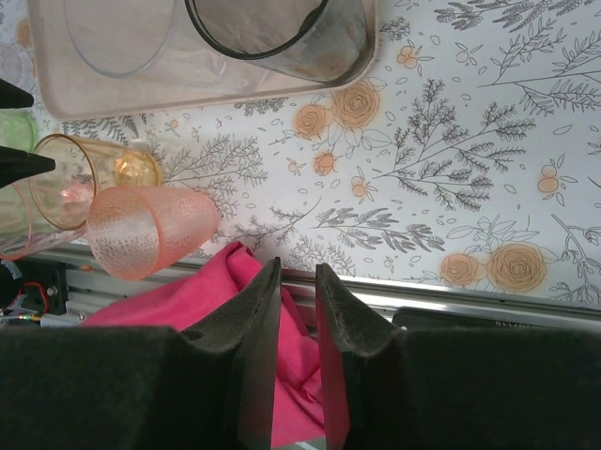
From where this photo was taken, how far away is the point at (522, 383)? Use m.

Approximately 0.032 m.

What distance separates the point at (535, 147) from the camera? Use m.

Close to 0.264 m.

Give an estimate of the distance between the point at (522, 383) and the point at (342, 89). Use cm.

Somewhere around 30.2 cm.

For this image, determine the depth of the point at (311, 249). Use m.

Roughly 0.340 m.

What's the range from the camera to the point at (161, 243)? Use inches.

Its depth is about 11.0 in.

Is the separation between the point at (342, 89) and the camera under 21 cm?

no

